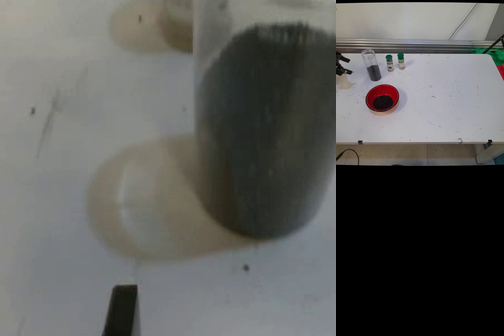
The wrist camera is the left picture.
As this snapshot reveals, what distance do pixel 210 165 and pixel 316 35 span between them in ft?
0.332

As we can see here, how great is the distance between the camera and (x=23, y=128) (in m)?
0.364

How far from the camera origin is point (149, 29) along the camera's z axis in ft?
1.282

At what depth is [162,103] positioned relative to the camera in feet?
1.202

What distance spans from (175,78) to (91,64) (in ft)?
0.157

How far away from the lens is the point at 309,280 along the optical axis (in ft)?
1.029

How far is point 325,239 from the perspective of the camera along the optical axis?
0.323 metres

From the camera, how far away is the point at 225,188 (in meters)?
0.297

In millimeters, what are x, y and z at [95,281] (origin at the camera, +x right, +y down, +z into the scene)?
(-34, 54, 320)

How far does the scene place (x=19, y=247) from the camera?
1.085 feet

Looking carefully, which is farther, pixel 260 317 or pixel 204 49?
pixel 260 317

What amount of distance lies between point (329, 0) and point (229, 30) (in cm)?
3.4

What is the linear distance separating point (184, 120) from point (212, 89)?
0.388ft

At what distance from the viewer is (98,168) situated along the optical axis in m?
0.349

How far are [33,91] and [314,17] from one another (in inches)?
8.47

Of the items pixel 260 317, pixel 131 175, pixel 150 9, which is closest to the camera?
pixel 260 317

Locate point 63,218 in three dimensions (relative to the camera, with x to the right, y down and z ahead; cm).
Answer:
(-5.2, 2.5, 33.7)

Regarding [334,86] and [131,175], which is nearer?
[334,86]

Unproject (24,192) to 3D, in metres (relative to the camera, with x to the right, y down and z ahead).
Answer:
(-0.073, 0.012, 0.345)

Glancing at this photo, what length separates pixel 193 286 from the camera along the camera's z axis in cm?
31.6

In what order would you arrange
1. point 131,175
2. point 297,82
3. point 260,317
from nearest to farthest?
point 297,82
point 260,317
point 131,175

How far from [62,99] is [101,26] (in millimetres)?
53

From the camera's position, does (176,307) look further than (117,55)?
No
